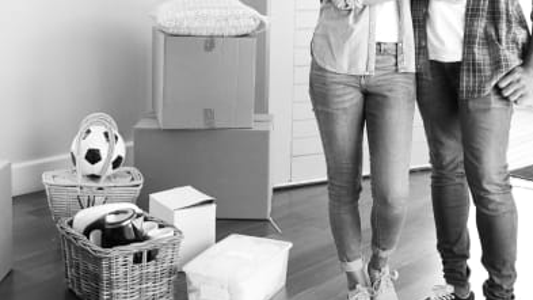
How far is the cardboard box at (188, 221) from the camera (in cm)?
280.9
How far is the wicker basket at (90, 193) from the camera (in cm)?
296.1
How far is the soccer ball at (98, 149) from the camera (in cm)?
299.6
